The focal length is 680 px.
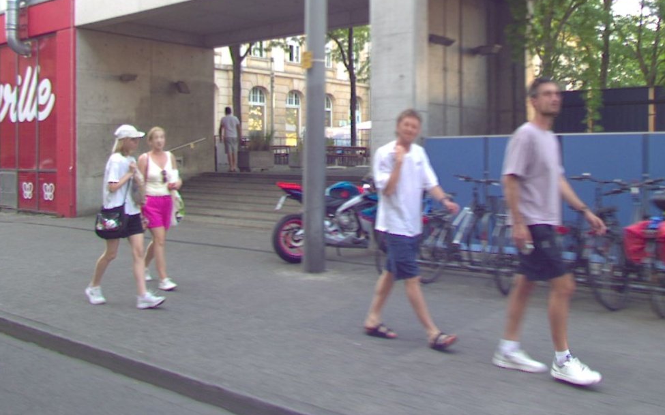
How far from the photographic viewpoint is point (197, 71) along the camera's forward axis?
17768 mm

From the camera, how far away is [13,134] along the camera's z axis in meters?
17.4

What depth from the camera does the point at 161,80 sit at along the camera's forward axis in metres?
17.0

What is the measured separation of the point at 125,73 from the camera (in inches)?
639

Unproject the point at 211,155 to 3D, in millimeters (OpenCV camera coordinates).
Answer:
(-3237, -1372, 18278)

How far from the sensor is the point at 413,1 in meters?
9.32

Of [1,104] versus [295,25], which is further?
[1,104]

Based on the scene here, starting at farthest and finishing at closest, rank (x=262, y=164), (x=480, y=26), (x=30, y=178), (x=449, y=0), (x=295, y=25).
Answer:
(x=262, y=164)
(x=30, y=178)
(x=295, y=25)
(x=480, y=26)
(x=449, y=0)

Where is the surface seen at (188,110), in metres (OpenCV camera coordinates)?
(-3.72, -2.45, 17.62)

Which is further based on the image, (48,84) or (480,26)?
(48,84)

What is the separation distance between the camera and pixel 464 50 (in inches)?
450

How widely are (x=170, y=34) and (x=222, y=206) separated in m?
5.25

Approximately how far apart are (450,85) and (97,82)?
8692mm

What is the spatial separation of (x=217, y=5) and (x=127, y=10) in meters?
1.82

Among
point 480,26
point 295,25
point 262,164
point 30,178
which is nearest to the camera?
point 480,26

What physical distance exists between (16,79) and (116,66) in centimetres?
306

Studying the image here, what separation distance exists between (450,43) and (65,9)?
954 centimetres

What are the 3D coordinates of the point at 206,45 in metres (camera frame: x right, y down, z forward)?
(-3.33, -4.15, 17.80)

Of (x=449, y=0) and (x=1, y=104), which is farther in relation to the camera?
(x=1, y=104)

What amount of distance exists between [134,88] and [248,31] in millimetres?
3088

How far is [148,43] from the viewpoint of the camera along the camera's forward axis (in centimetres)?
1658

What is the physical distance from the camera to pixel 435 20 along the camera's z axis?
10571mm

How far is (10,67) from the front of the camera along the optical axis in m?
17.3
